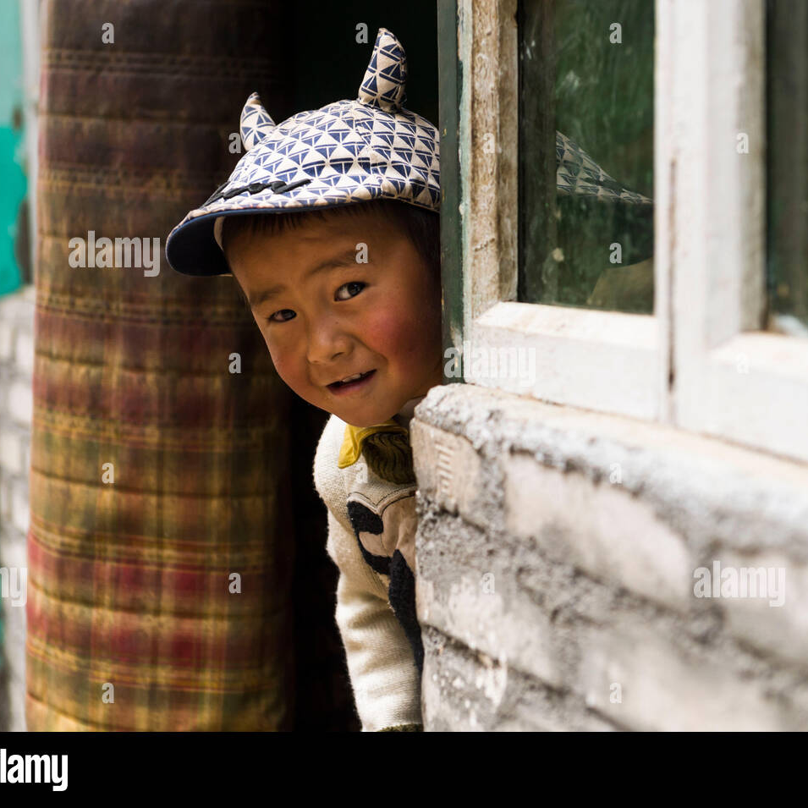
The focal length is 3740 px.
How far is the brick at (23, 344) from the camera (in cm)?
329.4
